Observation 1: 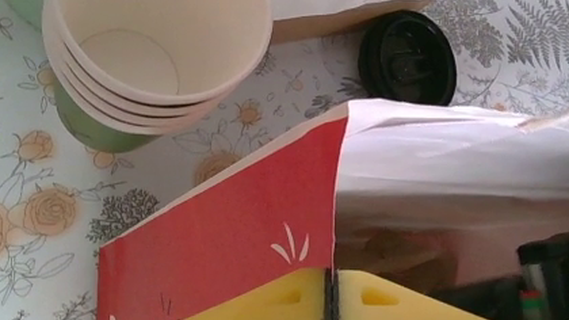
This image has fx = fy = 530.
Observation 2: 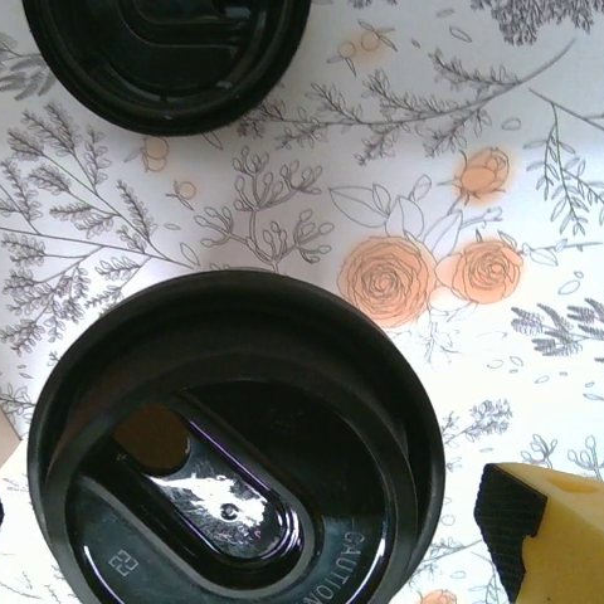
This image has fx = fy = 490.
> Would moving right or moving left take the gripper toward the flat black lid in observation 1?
right
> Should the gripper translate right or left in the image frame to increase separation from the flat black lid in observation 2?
right
